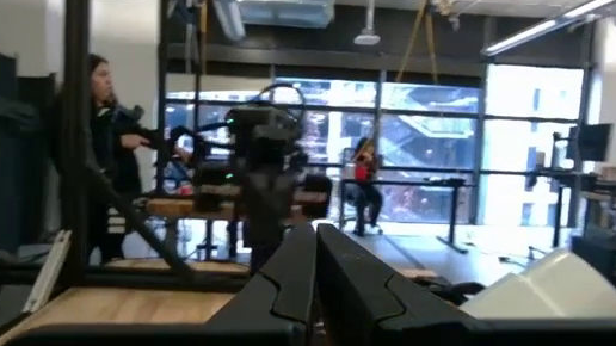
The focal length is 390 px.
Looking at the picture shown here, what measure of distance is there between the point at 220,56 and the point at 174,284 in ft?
12.884

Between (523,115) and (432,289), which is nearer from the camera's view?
(432,289)

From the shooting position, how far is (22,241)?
3.124m

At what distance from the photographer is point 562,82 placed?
15.028ft

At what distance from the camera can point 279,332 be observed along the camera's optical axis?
0.111 feet

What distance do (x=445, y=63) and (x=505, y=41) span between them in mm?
672

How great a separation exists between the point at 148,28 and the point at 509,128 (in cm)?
399.4

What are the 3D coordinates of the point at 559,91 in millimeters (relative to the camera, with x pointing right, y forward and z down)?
(2865, 4578, -933)

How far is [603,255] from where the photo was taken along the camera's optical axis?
296.3cm

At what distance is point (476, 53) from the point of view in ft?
14.816

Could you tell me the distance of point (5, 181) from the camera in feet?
9.572

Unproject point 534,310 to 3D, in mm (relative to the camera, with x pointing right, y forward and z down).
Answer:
(229, 402, 140)

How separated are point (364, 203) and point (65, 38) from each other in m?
3.839

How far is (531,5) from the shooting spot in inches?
171.15

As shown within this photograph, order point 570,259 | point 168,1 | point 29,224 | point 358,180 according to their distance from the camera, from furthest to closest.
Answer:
1. point 358,180
2. point 29,224
3. point 168,1
4. point 570,259

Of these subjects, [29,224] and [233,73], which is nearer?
[29,224]

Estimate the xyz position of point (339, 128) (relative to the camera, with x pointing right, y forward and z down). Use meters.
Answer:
(0.349, 4.422, -0.504)

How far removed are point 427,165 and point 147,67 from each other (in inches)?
123.60

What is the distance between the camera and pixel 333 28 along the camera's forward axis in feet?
14.328

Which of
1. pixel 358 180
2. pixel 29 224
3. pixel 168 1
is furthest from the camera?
pixel 358 180

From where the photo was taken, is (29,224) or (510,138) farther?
(510,138)

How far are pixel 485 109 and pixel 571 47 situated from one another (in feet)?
3.936

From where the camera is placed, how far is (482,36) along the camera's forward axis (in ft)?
14.823
